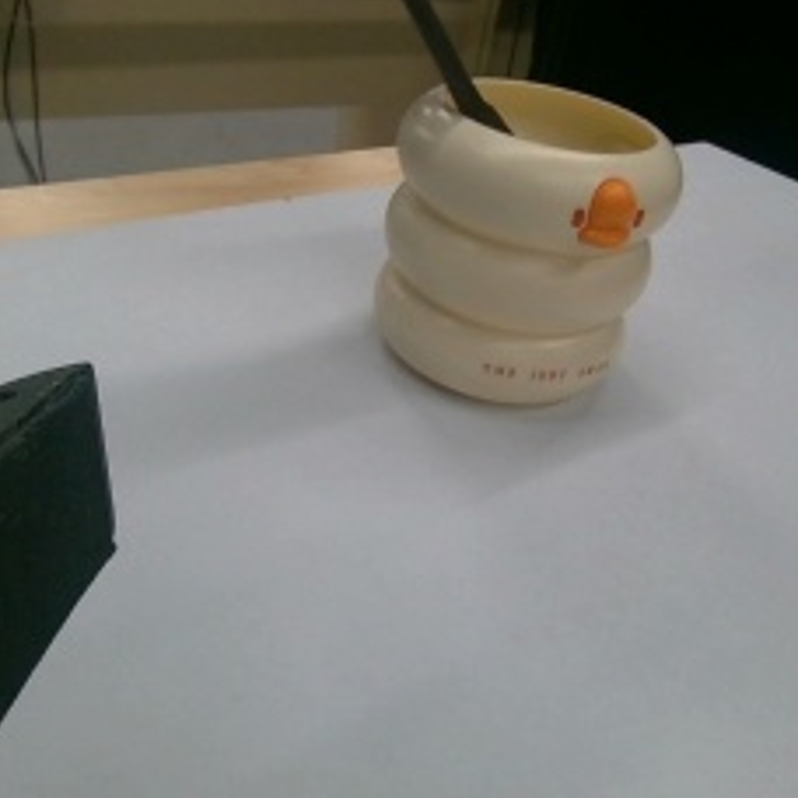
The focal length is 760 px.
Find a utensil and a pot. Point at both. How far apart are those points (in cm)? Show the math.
Utensil: pixel (442, 43), depth: about 23.4 cm
Pot: pixel (526, 250), depth: about 25.4 cm
Gap in the image plane: about 6.7 cm
Depth gap = 25.4 - 23.4 = 2.0 cm
Total distance = sqrt(gap in the image plane^2 + depth gap^2) = sqrt(6.7^2 + 2.0^2) = 7.0 cm
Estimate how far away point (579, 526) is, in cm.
25.0
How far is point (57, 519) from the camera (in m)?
0.077
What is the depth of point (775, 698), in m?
0.206
